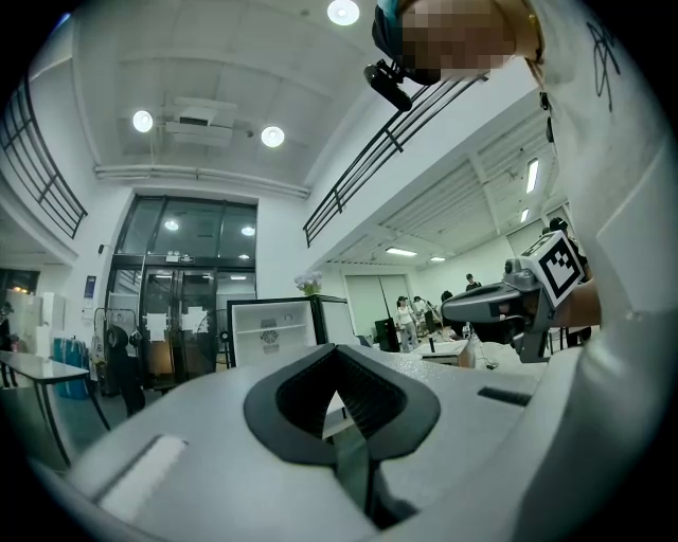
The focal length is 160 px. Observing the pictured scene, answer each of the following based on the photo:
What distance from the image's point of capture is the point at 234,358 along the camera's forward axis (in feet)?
1.786

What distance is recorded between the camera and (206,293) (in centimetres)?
279.1

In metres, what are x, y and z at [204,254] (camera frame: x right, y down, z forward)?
(-3.018, -0.334, 2.990)

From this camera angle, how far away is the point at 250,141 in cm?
306.9

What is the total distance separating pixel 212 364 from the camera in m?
2.343

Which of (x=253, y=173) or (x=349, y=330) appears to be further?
(x=253, y=173)

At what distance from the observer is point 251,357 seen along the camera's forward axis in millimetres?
735

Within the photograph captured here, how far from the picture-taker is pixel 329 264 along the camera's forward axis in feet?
14.713

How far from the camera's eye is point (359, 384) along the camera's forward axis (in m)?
0.075

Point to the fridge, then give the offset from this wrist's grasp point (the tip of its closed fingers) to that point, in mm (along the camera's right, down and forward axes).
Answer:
[272, 331], offset (-386, 308, 738)

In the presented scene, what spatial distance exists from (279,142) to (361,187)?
92.92 inches

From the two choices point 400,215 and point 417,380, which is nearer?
point 417,380

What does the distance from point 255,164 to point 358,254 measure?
150.09 inches

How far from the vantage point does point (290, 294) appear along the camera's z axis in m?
3.524

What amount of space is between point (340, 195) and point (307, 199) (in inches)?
75.91

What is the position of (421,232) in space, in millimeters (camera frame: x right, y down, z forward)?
(2013, -904, 3588)

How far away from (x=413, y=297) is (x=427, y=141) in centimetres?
549.7

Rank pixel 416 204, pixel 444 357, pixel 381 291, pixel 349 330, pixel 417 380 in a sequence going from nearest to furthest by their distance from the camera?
pixel 417 380 < pixel 349 330 < pixel 444 357 < pixel 416 204 < pixel 381 291
